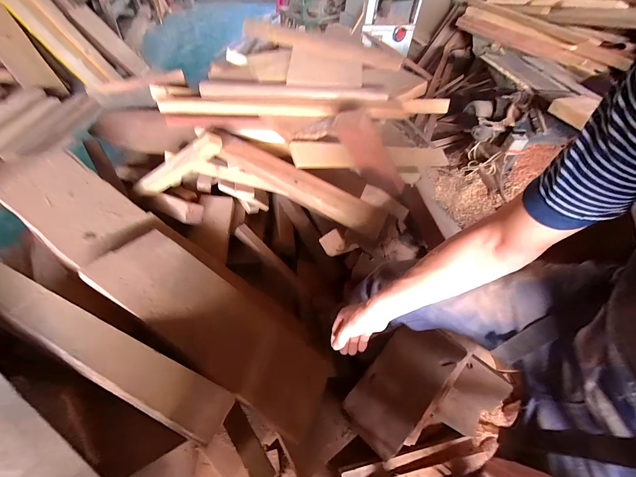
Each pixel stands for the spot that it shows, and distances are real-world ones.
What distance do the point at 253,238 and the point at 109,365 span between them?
604 millimetres

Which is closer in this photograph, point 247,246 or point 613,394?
point 613,394

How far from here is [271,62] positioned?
1.127 metres

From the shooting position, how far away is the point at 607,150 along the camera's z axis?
232mm

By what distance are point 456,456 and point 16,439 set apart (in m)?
1.116

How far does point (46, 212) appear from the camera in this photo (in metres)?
0.836

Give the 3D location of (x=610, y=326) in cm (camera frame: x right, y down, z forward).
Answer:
(35.0, 10.5, 33.1)

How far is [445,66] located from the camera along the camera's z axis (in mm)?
2358

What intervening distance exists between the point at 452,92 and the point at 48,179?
240.2 cm

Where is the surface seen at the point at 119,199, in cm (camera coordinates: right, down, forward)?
(-68.3, -13.3, 95.2)

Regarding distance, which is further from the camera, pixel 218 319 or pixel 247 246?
pixel 247 246

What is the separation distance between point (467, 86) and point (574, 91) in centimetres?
84.9

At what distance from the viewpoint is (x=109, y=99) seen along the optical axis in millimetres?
1337

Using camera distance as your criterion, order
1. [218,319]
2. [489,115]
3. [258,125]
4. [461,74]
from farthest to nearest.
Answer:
1. [461,74]
2. [489,115]
3. [258,125]
4. [218,319]

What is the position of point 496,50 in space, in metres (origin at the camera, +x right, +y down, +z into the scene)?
(1.351, -1.423, 2.097)

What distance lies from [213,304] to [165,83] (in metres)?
1.149

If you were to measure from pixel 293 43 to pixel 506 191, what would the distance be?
128.7 centimetres

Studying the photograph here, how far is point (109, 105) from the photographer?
1372 millimetres

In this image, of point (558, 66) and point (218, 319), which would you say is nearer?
point (218, 319)

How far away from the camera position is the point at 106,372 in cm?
61.8

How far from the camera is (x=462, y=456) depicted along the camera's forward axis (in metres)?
0.880

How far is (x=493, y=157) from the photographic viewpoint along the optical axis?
1.515m

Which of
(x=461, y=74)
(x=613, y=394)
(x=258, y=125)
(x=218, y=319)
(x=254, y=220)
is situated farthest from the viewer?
(x=461, y=74)
